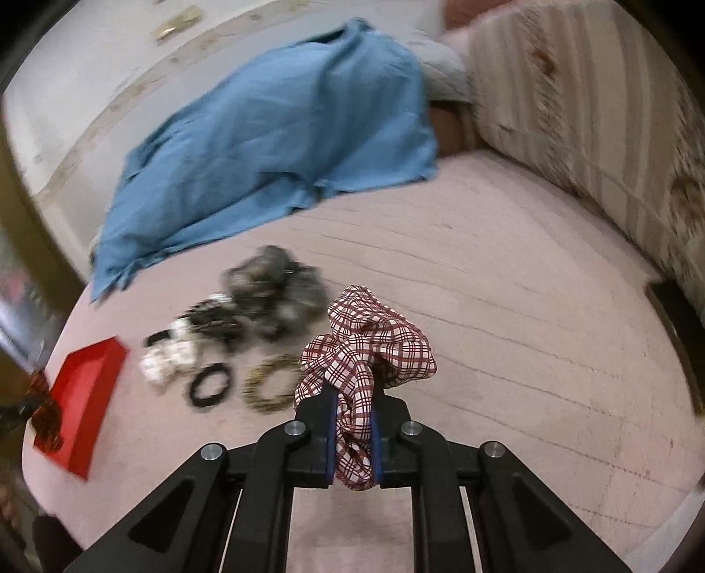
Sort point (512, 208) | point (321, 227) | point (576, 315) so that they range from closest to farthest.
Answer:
point (576, 315)
point (512, 208)
point (321, 227)

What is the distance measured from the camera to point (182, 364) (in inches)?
10.17

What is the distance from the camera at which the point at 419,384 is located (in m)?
0.191

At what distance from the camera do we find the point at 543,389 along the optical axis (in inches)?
5.89

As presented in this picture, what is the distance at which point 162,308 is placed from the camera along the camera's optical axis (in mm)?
386

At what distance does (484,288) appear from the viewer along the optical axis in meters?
0.235

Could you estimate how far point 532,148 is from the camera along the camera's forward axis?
0.332 m

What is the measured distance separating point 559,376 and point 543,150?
0.387m

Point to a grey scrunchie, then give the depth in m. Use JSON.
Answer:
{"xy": [273, 282], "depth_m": 0.261}

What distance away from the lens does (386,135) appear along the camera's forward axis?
1.465 ft

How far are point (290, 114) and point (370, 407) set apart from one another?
0.523 m

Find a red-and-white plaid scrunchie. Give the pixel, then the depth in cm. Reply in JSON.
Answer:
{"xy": [370, 344], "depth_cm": 11.8}

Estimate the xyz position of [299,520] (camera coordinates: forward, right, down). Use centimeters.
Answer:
(14.0, -3.3, 14.8)

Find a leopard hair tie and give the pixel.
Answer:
(269, 384)

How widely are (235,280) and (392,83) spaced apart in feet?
1.560

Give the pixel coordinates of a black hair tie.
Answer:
(212,384)

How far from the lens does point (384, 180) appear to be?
459mm

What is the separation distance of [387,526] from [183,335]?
27.4 cm

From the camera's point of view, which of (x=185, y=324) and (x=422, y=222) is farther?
(x=422, y=222)

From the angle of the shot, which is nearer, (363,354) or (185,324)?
(363,354)

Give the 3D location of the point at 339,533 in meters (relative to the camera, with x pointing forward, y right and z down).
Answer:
(0.129, -0.005, 0.147)
